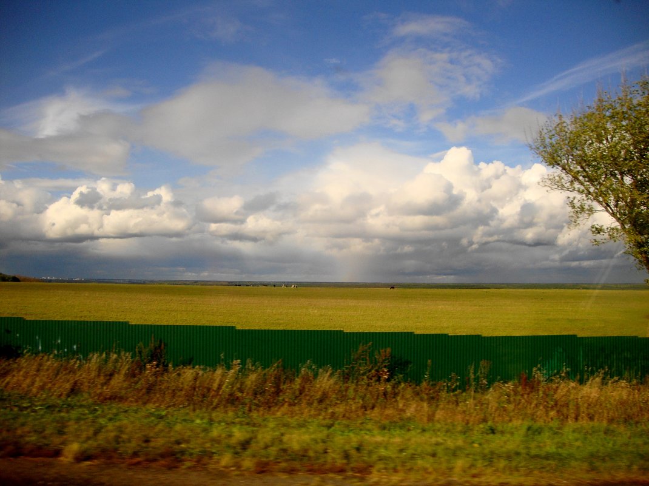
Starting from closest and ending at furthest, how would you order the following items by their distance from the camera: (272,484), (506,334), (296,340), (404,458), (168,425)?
(272,484)
(404,458)
(168,425)
(296,340)
(506,334)

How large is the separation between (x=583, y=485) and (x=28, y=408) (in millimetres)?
9858

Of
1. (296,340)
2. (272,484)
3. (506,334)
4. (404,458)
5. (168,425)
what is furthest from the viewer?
(506,334)

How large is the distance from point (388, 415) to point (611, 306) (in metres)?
77.1

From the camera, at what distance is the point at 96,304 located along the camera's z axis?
2162 inches

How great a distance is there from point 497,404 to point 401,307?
178ft

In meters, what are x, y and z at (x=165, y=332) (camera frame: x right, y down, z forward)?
(-5.93, 3.32, 17.12)

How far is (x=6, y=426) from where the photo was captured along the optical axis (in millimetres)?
7672

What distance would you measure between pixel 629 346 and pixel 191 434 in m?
16.6

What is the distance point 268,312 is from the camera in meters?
51.7

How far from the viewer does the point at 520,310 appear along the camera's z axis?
62656 mm

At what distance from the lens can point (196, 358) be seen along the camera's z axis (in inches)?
650

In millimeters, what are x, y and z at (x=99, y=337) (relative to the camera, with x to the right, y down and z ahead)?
(-8442, 3545, 17234)

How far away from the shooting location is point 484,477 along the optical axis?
6.30 m

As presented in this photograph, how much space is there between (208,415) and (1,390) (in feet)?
17.3

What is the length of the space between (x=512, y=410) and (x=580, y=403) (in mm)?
1808

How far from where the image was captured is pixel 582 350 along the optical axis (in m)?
17.0

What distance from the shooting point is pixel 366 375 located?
44.4 ft

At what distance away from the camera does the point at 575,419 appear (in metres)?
10.5

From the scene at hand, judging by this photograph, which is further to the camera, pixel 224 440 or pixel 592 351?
pixel 592 351

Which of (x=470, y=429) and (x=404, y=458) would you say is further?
(x=470, y=429)

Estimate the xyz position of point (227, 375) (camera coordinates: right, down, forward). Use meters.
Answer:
(-2.62, 3.58, 12.40)

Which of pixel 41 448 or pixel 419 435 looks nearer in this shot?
pixel 41 448
